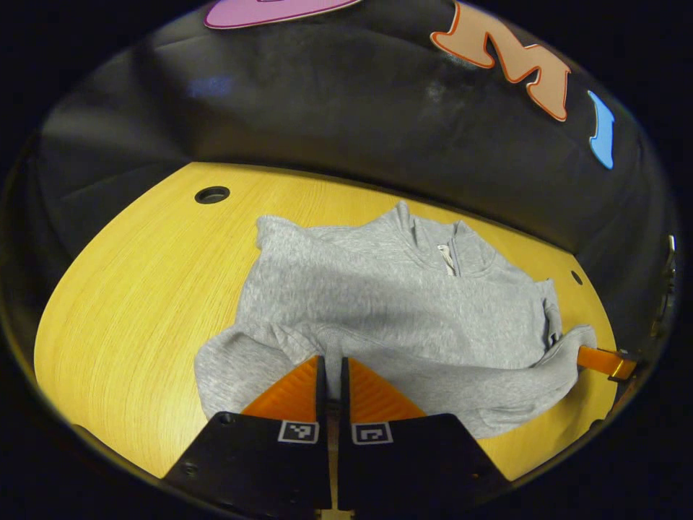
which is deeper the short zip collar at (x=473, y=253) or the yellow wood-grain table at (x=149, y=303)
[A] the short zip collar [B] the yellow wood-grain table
A
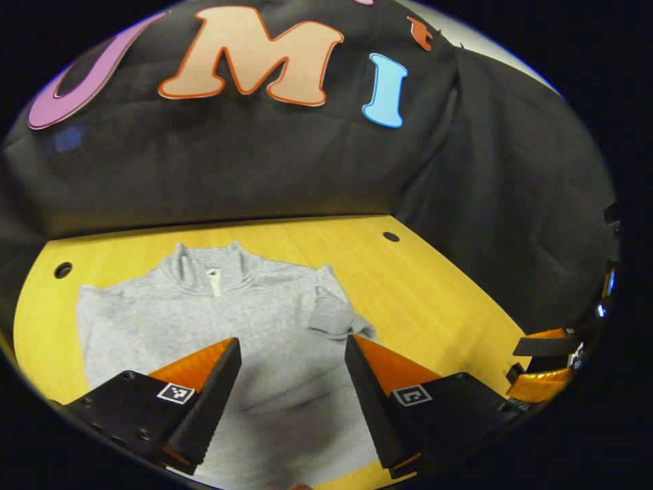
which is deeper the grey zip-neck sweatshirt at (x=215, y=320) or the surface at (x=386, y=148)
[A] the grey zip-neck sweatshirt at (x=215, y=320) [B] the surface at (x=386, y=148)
B
